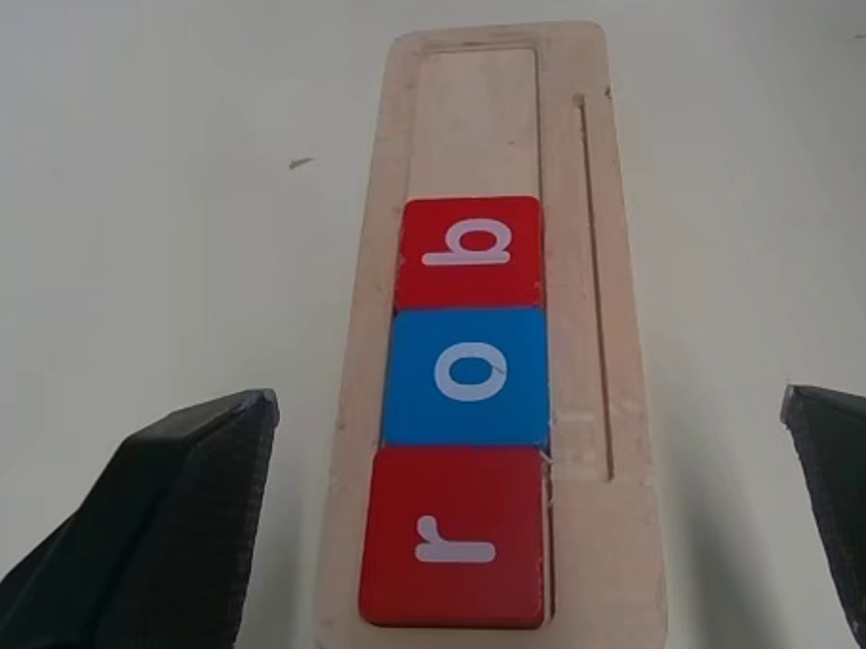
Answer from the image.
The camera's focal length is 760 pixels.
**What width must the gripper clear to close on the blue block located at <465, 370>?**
Approx. 3.1 cm.

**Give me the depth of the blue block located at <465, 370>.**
Approx. 14.7 cm.

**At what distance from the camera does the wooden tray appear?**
Approx. 19.8 cm.

